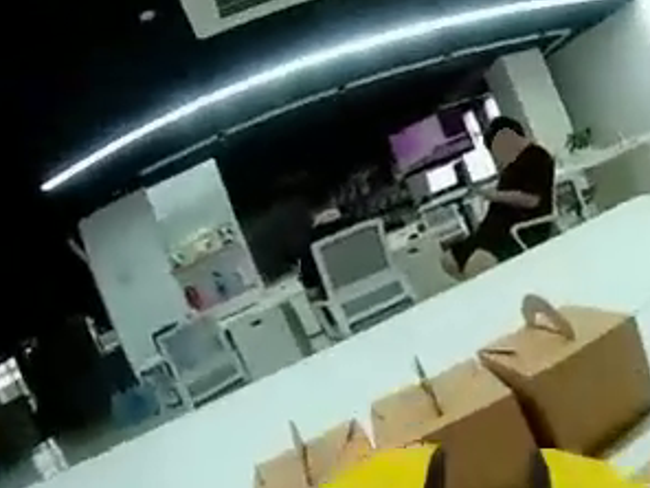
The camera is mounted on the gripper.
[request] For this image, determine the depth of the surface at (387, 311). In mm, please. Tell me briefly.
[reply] From the viewpoint of this photo, the surface at (387, 311) is 2687 millimetres away.
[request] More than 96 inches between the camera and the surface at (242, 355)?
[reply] yes
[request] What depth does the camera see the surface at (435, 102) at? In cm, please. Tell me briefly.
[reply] The surface at (435, 102) appears at a camera distance of 572.5 centimetres.
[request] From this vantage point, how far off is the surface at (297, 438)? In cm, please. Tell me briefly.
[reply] In camera coordinates, the surface at (297, 438) has a depth of 30.9 centimetres.
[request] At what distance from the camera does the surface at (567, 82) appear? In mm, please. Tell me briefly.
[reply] The camera sees the surface at (567, 82) at a depth of 5560 millimetres.
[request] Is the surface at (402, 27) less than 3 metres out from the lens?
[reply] no
